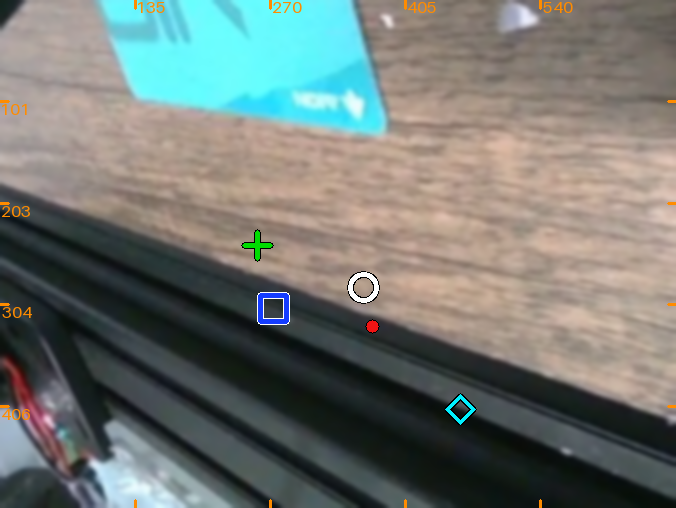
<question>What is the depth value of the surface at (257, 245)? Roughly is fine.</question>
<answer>19 cm</answer>
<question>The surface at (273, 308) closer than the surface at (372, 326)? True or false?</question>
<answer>False</answer>
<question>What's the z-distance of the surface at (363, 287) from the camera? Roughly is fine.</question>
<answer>17 cm</answer>
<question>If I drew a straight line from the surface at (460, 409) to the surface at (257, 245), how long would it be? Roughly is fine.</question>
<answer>5 cm</answer>
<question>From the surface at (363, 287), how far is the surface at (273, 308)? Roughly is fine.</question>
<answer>6 cm</answer>
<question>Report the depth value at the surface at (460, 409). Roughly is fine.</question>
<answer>19 cm</answer>
